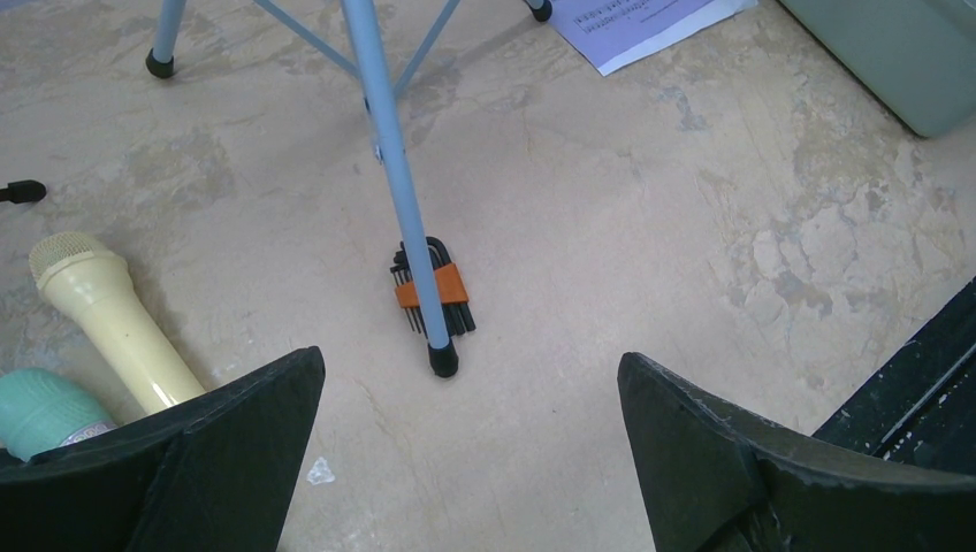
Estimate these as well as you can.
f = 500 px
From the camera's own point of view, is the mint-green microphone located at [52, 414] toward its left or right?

Left

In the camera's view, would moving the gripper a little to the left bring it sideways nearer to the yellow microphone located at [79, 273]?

Yes

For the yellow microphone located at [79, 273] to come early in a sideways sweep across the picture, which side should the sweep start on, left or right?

Left

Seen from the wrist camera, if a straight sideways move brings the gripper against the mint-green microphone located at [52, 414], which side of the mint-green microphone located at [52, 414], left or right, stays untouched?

Left

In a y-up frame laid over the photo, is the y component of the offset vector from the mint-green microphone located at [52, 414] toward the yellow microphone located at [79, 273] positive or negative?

Positive

